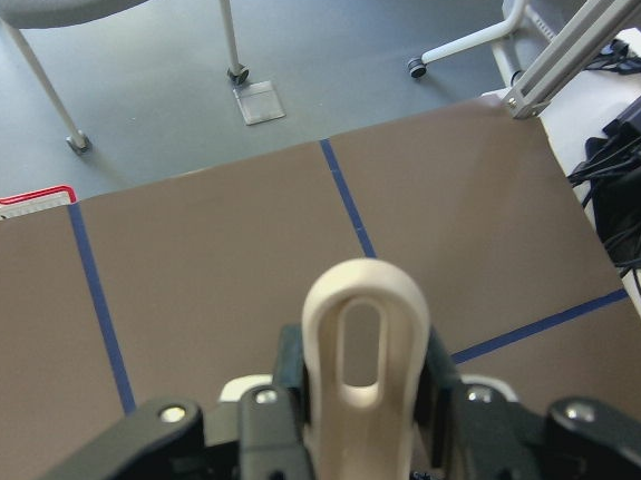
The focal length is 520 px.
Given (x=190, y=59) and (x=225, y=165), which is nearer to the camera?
(x=225, y=165)

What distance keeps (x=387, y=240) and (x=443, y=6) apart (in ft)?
4.770

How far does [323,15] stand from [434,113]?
1.195 m

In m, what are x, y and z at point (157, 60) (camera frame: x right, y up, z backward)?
(-0.450, 0.496, -1.422)

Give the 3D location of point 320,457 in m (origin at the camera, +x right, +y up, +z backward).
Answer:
(0.000, -0.064, -0.152)

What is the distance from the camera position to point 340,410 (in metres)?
0.151

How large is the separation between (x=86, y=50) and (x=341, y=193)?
1223 mm

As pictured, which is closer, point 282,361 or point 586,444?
point 586,444

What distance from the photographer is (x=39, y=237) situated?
0.415 m

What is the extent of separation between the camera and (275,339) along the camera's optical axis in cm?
42.1

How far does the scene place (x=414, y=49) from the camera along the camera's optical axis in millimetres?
1582

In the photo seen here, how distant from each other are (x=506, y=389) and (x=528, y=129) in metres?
0.487

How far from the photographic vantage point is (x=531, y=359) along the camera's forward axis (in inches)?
17.90

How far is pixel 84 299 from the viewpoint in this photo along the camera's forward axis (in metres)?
0.406

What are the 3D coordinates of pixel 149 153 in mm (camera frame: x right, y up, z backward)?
(-436, 222, -1316)

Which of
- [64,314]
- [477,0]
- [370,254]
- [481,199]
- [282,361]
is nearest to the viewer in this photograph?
[282,361]

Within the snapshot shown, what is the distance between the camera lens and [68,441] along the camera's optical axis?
0.371 m

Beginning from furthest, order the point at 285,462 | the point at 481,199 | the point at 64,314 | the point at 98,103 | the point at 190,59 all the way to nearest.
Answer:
the point at 190,59 > the point at 98,103 > the point at 481,199 > the point at 64,314 > the point at 285,462

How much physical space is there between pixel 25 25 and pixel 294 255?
705 millimetres

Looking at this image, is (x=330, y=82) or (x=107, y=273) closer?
(x=107, y=273)

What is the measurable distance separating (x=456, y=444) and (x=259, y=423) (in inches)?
1.43

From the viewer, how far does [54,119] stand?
130.4 cm

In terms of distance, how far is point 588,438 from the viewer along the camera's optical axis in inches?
3.68
